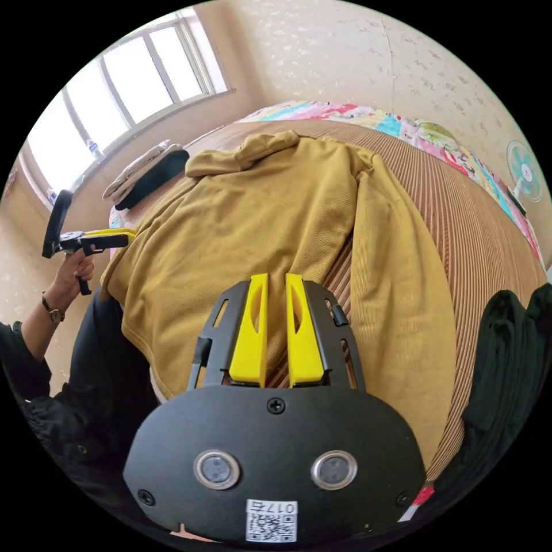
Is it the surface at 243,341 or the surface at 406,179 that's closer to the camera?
the surface at 243,341
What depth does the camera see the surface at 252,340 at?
~7.3 centimeters
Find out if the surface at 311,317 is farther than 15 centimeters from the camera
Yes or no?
no
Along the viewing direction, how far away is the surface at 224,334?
~7.5 centimeters
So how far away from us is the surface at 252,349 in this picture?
~7.0 centimeters
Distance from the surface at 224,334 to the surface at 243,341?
~1.0 centimeters
